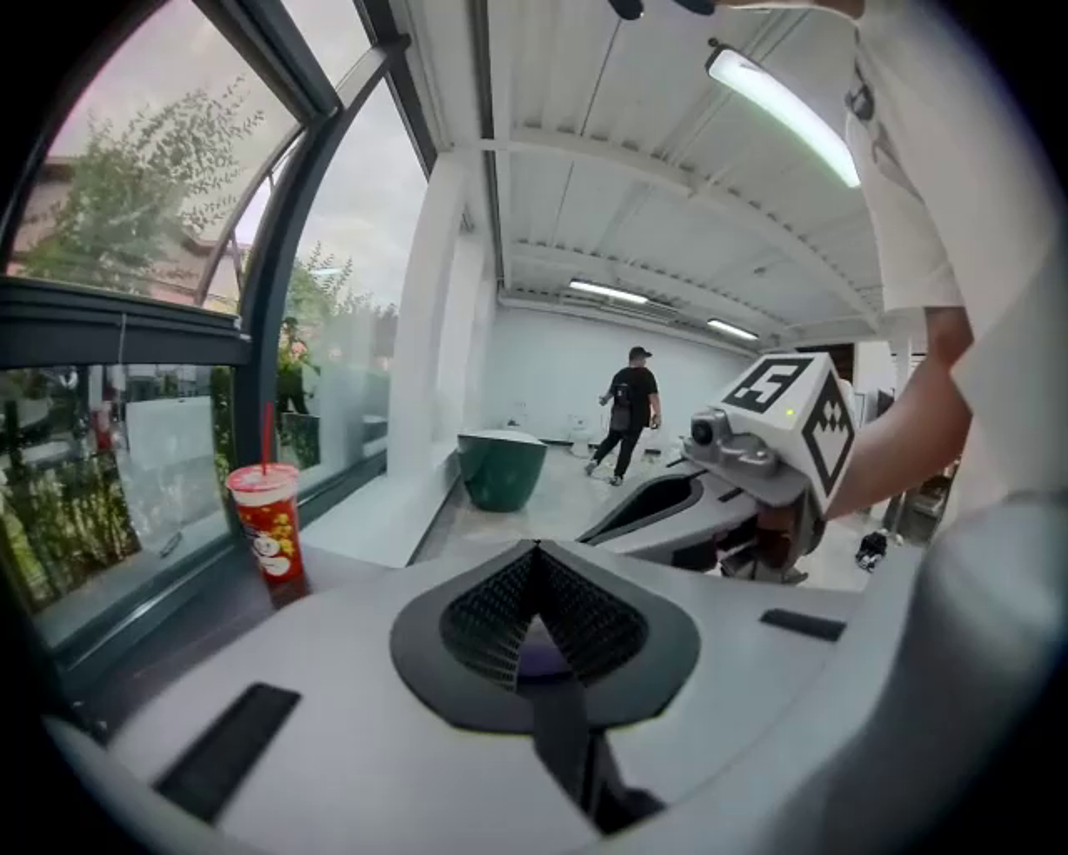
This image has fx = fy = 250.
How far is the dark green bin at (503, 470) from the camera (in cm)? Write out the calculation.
Real size ≈ 64.1 cm
Edge pixels: (459, 470), (539, 470)
Size in pixels = 539 − 459 = 80 px
Depth = focal length × real size ÷ size in pixels = 250 × 64.1 ÷ 80 = 200.3 cm
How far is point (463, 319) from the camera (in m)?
2.198
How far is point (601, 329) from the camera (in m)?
4.339
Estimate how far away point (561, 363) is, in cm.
431.0
